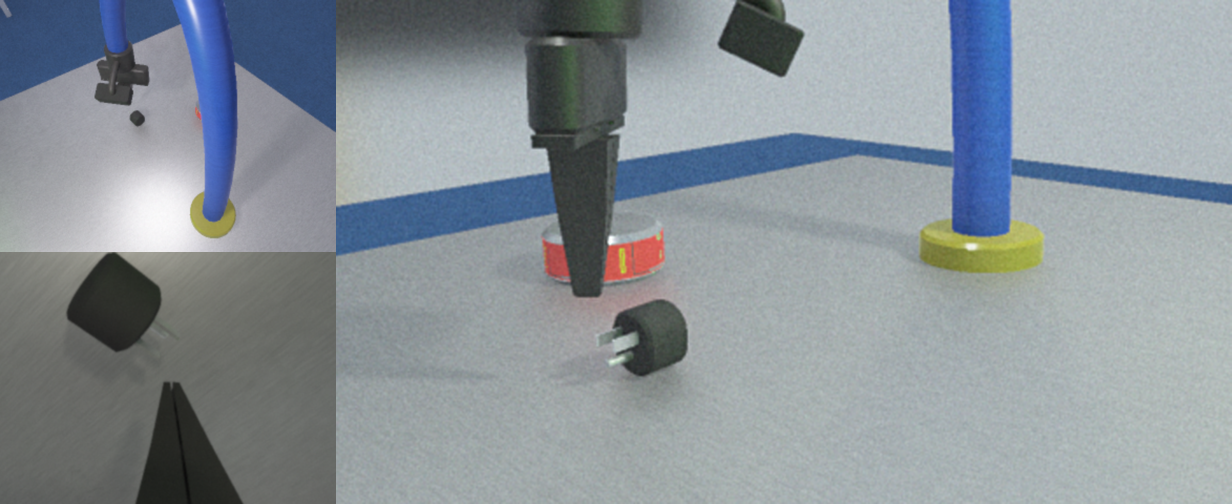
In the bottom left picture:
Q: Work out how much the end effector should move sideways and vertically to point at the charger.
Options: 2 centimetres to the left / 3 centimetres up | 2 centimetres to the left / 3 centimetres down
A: 2 centimetres to the left / 3 centimetres up
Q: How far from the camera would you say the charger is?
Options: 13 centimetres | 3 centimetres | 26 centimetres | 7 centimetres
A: 13 centimetres
